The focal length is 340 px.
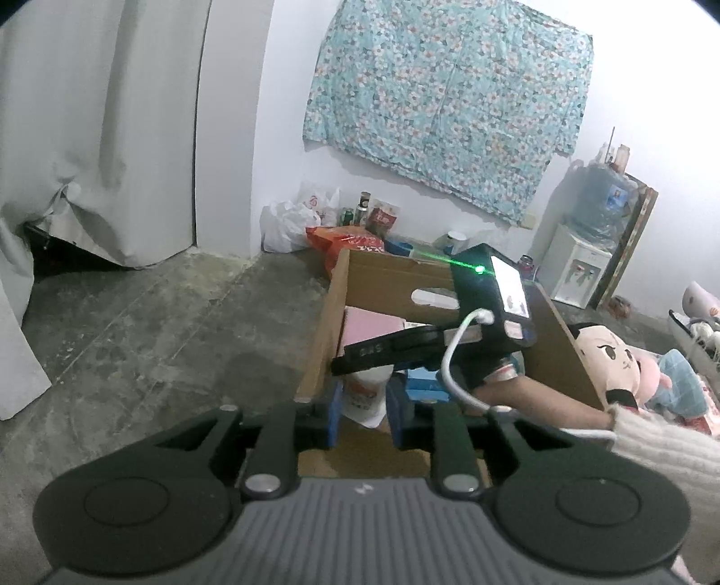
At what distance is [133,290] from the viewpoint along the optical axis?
103.1 centimetres

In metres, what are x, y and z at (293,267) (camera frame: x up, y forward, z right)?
(0.146, 1.358, -0.286)

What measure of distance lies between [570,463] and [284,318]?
107.4cm

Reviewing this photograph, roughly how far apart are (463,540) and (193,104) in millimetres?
1331

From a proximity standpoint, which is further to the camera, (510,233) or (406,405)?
(510,233)

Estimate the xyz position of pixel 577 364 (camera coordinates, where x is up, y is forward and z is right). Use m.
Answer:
(-0.068, 0.310, 0.235)

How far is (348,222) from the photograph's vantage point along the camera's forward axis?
1.573 metres

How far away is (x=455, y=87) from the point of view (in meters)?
1.253

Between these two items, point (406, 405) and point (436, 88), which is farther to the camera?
point (436, 88)

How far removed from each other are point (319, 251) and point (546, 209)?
115.7cm

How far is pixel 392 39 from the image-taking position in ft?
3.825

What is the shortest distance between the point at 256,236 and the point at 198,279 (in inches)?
11.96

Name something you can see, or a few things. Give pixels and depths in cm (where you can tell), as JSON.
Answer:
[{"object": "roll", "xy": [366, 398]}, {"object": "water dispenser", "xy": [581, 266]}, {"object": "grey concrete floor", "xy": [158, 338], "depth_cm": 88.7}, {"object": "floral cloth", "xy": [450, 99], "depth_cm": 129.1}, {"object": "box", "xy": [335, 311], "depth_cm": 35.7}, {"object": "plush doll", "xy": [608, 360], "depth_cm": 33.7}]

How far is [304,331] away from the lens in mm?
1055

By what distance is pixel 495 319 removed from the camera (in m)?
0.218

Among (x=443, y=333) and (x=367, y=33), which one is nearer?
(x=443, y=333)

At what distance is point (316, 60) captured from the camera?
4.077 feet

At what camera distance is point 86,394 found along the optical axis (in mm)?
650
